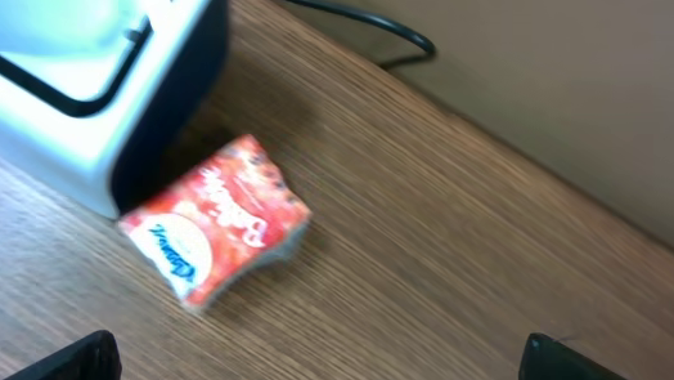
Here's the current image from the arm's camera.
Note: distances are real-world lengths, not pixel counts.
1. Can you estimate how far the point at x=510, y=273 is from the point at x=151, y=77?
20.3 centimetres
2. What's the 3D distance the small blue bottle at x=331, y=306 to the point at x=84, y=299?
small blue bottle not visible
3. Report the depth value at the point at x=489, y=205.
24.2 centimetres
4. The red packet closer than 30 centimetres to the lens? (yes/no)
yes
